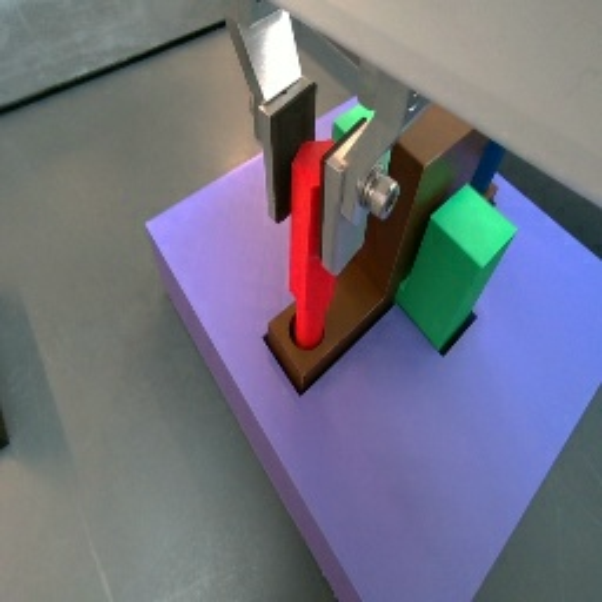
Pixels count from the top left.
From the viewpoint of this photo, the surface at x=283, y=490 is 20 cm away.
Weighing the surface at x=137, y=405 against the surface at x=497, y=551 for camera distance, the nearer is the surface at x=497, y=551.
The surface at x=106, y=137 and the surface at x=125, y=316 sit about 16 cm from each other.
Depth-wise, of the surface at x=403, y=99 and the surface at x=125, y=316, the nearer is the surface at x=403, y=99.
The depth of the surface at x=106, y=137 is 35 cm.
